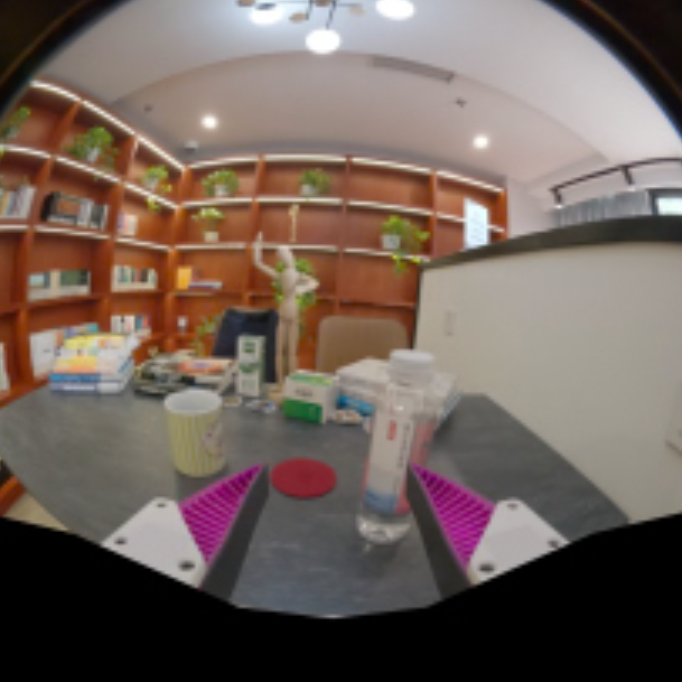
- Can you tell me which is farther away, the pale cup at pixel (193, 428) or point (515, 189)? Answer in a sentence.
- Checking the pale cup at pixel (193, 428) against point (515, 189), the farther from the camera turns out to be point (515, 189).
- Can you tell me which is farther away, the red disc at pixel (304, 478) or point (267, 132)? Answer in a sentence.
- Checking the red disc at pixel (304, 478) against point (267, 132), the farther from the camera turns out to be point (267, 132).
- Can you tell me which is farther away, point (183, 173) or point (498, 398)? Answer in a sentence.
- Checking point (183, 173) against point (498, 398), the farther from the camera turns out to be point (183, 173).
- Can you tell me which is farther away, point (441, 159) or point (273, 125)? Answer in a sentence.
- Checking point (441, 159) against point (273, 125), the farther from the camera turns out to be point (441, 159).
- Find the depth of point (223, 146). Tell me briefly.
- Point (223, 146) appears at a camera distance of 218 centimetres.
- Can you estimate how far the red disc at pixel (304, 478) is from point (515, 189)? Answer in a sentence.
- The distance separating point (515, 189) and the red disc at pixel (304, 478) is roughly 309 centimetres.
